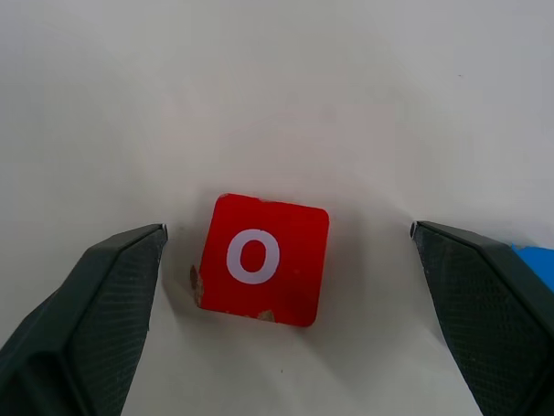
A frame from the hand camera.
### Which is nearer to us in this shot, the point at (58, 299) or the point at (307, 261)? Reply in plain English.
The closer one is the point at (58, 299).

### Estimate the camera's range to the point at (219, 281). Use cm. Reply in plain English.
Approximately 9.4cm.

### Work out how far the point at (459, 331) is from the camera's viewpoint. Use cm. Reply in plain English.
About 7.8cm.

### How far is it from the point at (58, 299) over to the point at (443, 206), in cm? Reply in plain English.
It's about 10.0cm.

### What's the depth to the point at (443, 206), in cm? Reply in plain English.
The depth is 10.7cm.

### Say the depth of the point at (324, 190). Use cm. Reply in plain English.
Approximately 11.0cm.

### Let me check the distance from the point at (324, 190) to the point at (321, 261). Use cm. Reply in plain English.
Somewhere around 2.4cm.

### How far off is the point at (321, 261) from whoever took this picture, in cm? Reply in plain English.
Around 9.5cm.

